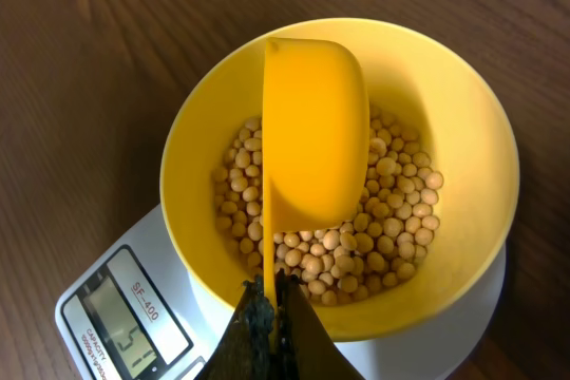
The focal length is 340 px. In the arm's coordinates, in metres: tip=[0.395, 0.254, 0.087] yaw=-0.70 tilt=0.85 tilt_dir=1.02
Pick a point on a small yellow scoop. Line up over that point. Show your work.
Small yellow scoop: pixel (316, 101)
Going straight down, the gripper lands at: (293, 325)
Offset right in the picture ≈ 0.018 m
Offset up in the picture ≈ 0.050 m
Picture right, in the arm's axes = (cos(yaw), sin(yaw)) = (cos(-0.70), sin(-0.70)) = (0.765, -0.644)
Picture up, in the arm's axes = (-sin(yaw), cos(yaw)) = (0.644, 0.765)
Move = offset right * picture right + offset up * picture up = 0.018 * (0.765, -0.644) + 0.050 * (0.644, 0.765) = (0.046, 0.027) m
New position = tip + move = (0.395, 0.254) + (0.046, 0.027) = (0.441, 0.281) m
Length of the move = sqrt(0.046^2 + 0.027^2) = 0.053 m
Lined up before the move (within 0.02 m)? 0.053 >= 0.02, so no
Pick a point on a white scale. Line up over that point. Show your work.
White scale: pixel (140, 320)
Going straight down, the gripper lands at: (293, 325)
Offset right in the picture ≈ -0.077 m
Offset up in the picture ≈ 0.002 m
Picture right, in the arm's axes = (cos(yaw), sin(yaw)) = (cos(-0.70), sin(-0.70)) = (0.765, -0.644)
Picture up, in the arm's axes = (-sin(yaw), cos(yaw)) = (0.644, 0.765)
Move = offset right * picture right + offset up * picture up = -0.077 * (0.765, -0.644) + 0.002 * (0.644, 0.765) = (-0.058, 0.051) m
New position = tip + move = (0.395, 0.254) + (-0.058, 0.051) = (0.337, 0.305) m
Length of the move = sqrt((-0.058)^2 + 0.051^2) = 0.077 m
Lined up before the move (within 0.02 m)? 0.077 >= 0.02, so no
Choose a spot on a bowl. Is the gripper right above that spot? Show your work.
Bowl: pixel (426, 86)
Going straight down, the gripper lands at: (293, 325)
Offset right in the picture ≈ 0.061 m
Offset up in the picture ≈ 0.083 m
Picture right, in the arm's axes = (cos(yaw), sin(yaw)) = (cos(-0.70), sin(-0.70)) = (0.765, -0.644)
Picture up, in the arm's axes = (-sin(yaw), cos(yaw)) = (0.644, 0.765)
Move = offset right * picture right + offset up * picture up = 0.061 * (0.765, -0.644) + 0.083 * (0.644, 0.765) = (0.100, 0.024) m
New position = tip + move = (0.395, 0.254) + (0.100, 0.024) = (0.495, 0.278) m
Length of the move = sqrt(0.100^2 + 0.024^2) = 0.103 m
Lined up (within 0.02 m)? 0.103 >= 0.02, so no
